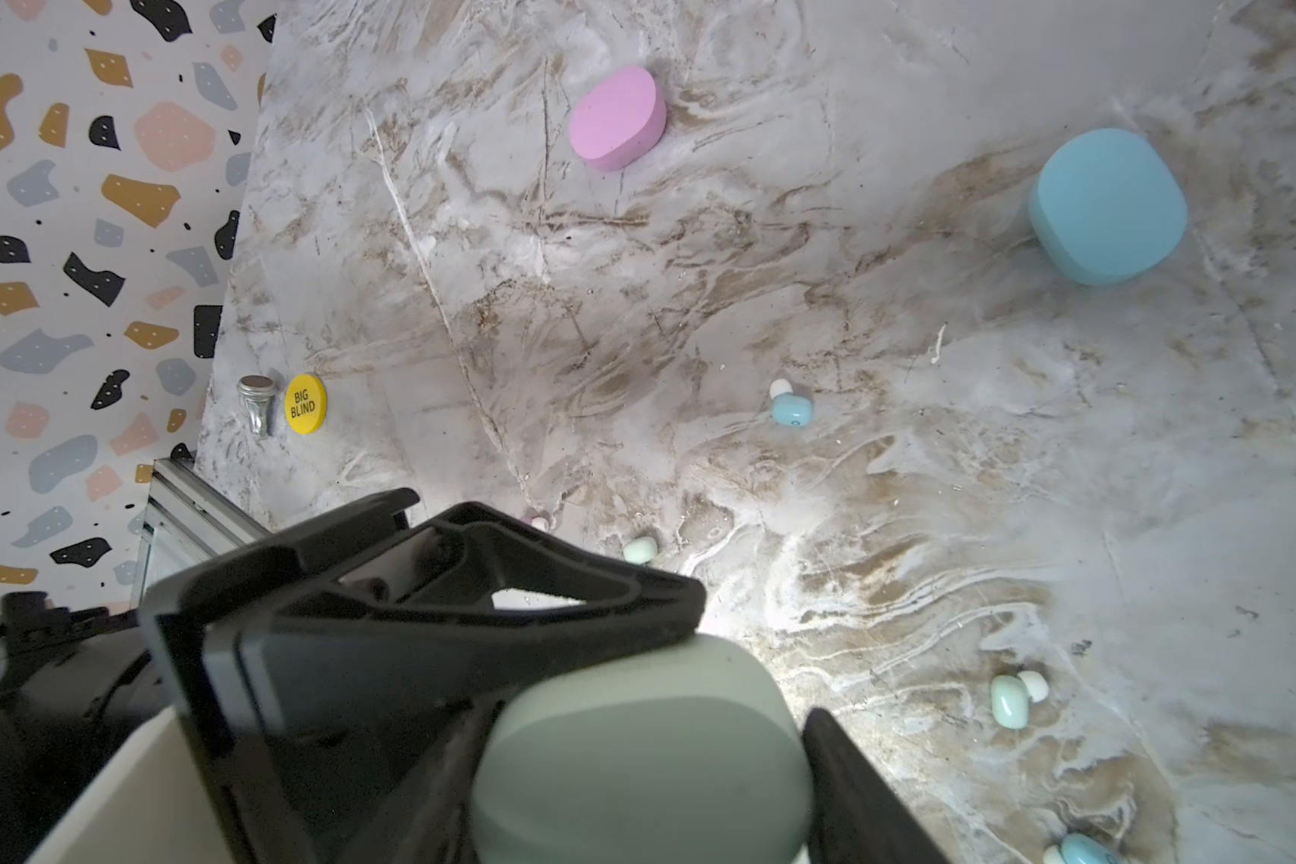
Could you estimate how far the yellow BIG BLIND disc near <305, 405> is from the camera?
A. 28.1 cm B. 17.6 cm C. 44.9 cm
C.
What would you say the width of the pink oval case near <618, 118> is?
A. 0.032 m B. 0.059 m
B.
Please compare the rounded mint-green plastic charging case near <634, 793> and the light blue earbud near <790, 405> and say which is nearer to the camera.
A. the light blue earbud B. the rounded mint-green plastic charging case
B.
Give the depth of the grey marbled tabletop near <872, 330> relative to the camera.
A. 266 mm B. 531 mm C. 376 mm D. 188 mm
A.
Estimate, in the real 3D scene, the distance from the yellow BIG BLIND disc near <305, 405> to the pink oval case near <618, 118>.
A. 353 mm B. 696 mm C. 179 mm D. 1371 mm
A.
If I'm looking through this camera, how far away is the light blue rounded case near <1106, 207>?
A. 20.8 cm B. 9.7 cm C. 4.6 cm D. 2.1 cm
A.
